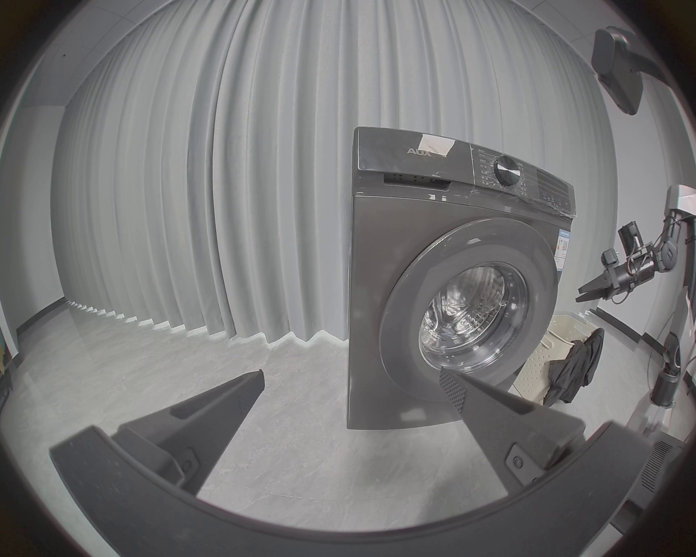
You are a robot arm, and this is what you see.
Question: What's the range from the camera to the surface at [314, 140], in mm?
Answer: 721 millimetres.

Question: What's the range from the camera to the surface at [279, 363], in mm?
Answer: 850 millimetres.

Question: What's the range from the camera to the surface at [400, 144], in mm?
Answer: 271 millimetres.

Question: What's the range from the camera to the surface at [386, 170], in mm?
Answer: 278 millimetres.

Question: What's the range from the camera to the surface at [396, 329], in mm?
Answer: 359 millimetres.

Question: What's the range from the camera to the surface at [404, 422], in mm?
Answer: 518 millimetres.

